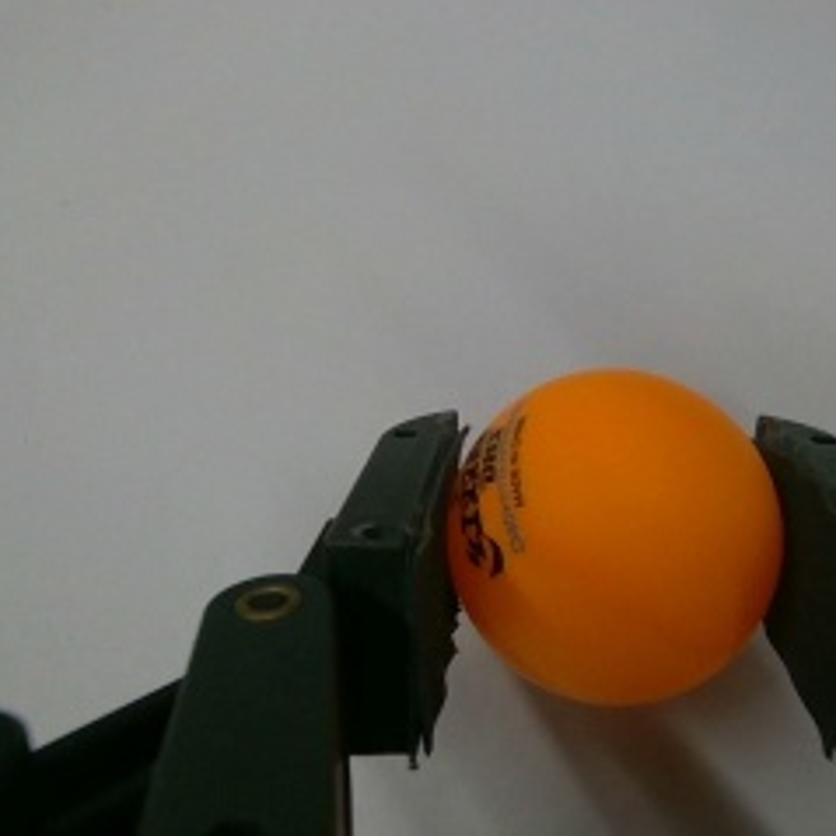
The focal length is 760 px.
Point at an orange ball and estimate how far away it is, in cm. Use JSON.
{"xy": [617, 526], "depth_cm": 6.4}
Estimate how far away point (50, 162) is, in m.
0.18
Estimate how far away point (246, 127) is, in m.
0.18
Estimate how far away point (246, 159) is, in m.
0.17
